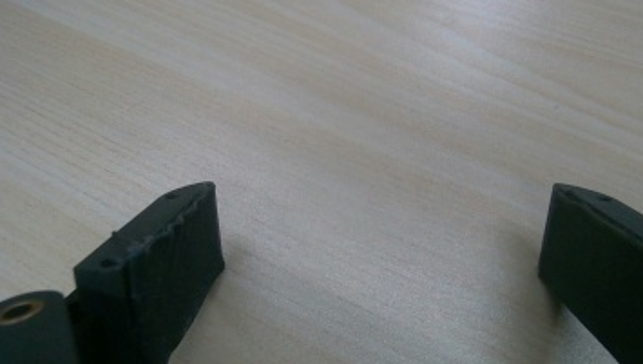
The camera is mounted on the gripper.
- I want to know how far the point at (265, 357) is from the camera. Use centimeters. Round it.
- 9cm
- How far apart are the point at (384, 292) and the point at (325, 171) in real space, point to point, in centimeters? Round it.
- 4cm
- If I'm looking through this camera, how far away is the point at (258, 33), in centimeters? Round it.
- 14cm
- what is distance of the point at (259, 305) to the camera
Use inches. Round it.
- 4in
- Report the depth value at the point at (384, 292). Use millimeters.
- 98mm
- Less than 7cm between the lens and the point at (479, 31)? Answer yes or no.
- no
